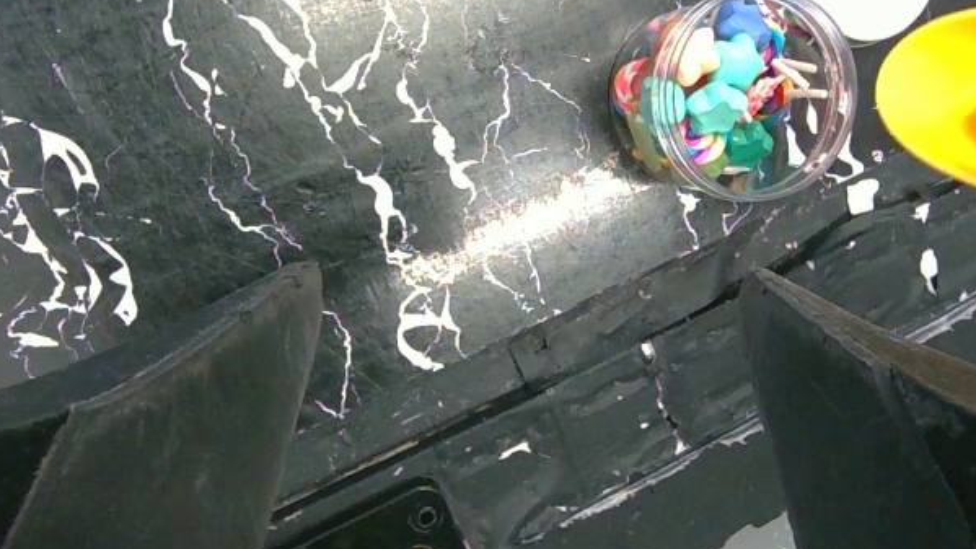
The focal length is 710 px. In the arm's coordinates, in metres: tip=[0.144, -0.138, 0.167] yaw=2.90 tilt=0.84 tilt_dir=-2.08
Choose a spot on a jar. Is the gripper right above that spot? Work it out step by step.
Jar: pixel (745, 56)
Spot straight below the gripper: (427, 216)
Gap right in the picture ≈ 0.118 m
Gap up in the picture ≈ 0.064 m
Picture right, in the arm's axes = (cos(yaw), sin(yaw)) = (cos(2.90), sin(2.90)) = (-0.971, 0.239)
Picture up, in the arm's axes = (-sin(yaw), cos(yaw)) = (-0.239, -0.971)
Move = gap right * picture right + gap up * picture up = 0.118 * (-0.971, 0.239) + 0.064 * (-0.239, -0.971) = (-0.130, -0.034) m
Goal = tip + move = (0.144, -0.138) + (-0.130, -0.034) = (0.014, -0.172) m
Length of the move = sqrt((-0.130)^2 + (-0.034)^2) = 0.134 m
Lined up (within 0.02 m)? 0.134 >= 0.02, so no
